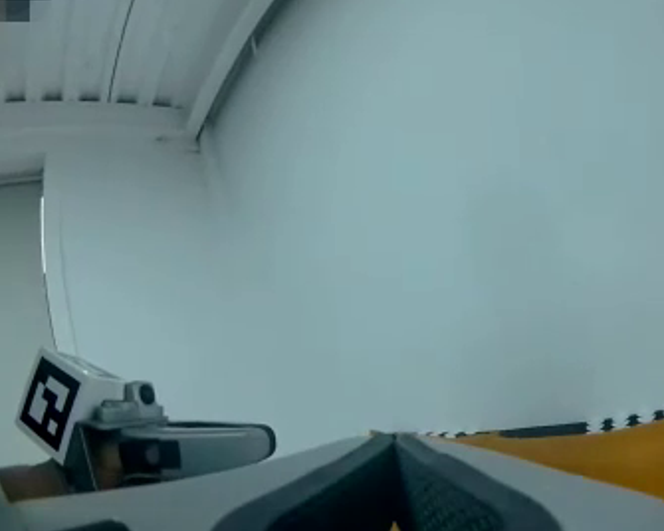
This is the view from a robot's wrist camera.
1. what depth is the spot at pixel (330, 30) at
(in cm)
116.4 cm
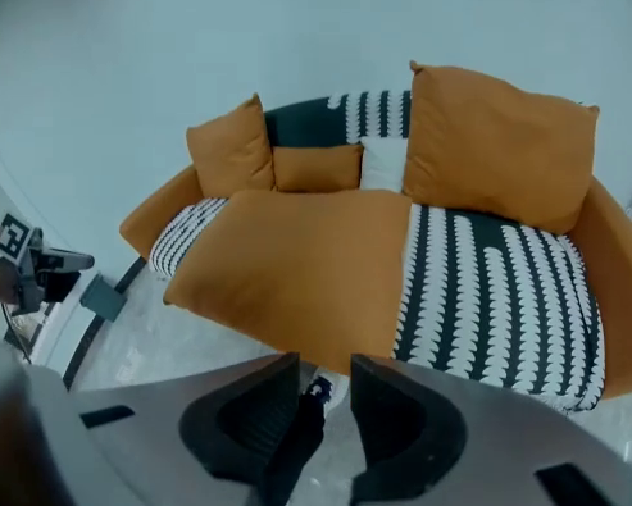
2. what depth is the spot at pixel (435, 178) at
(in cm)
42.5 cm
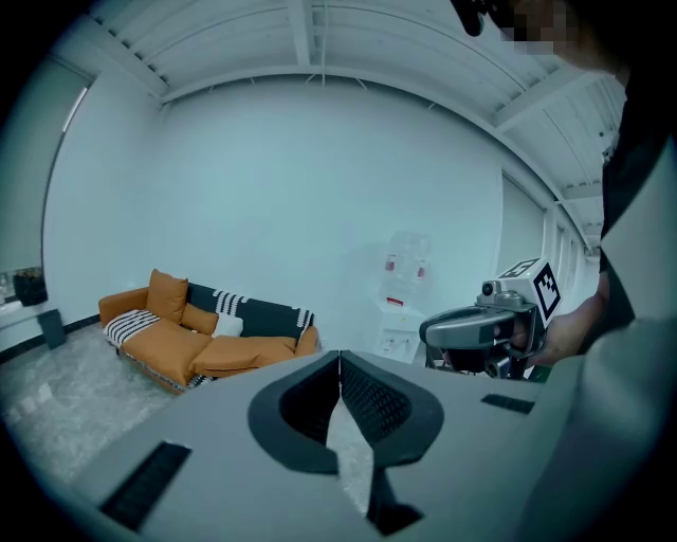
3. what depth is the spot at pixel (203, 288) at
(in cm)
111.8 cm
